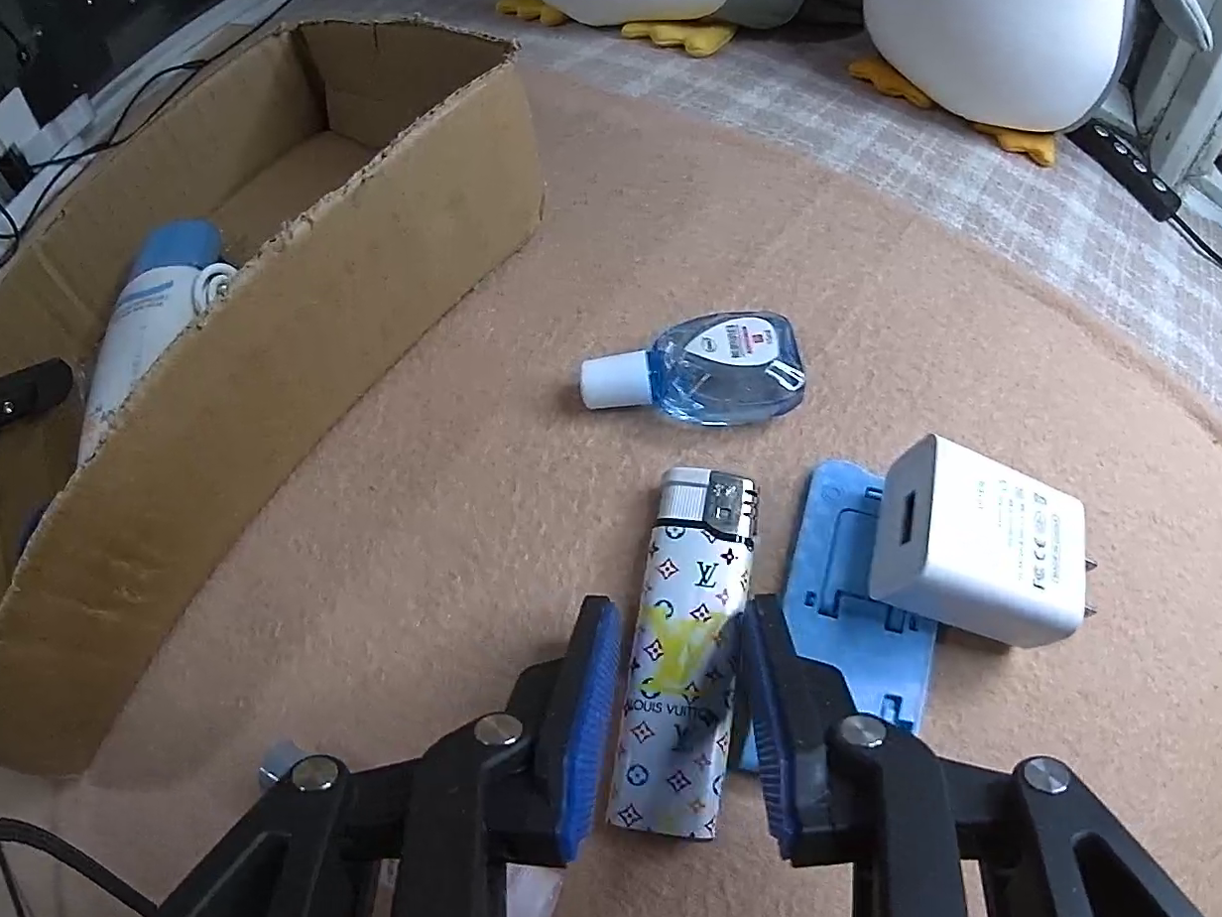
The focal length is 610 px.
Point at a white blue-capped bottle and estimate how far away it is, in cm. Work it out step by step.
Location: (722, 369)
Edges: (580, 387), (802, 359)
Apparent span = √((802 − 580)² + (387 − 359)²) = 224 px
Physical span ≈ 5.6 cm
Depth = focal length × physical span ÷ apparent span = 610 × 5.6 ÷ 224 = 15.2 cm
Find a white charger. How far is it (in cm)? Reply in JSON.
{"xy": [981, 548], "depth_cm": 11.2}
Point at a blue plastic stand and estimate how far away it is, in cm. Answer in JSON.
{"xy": [882, 646], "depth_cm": 12.5}
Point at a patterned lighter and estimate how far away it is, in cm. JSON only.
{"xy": [667, 785], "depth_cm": 10.7}
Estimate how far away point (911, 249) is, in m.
0.188
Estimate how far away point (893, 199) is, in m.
0.199
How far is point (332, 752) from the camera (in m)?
0.118
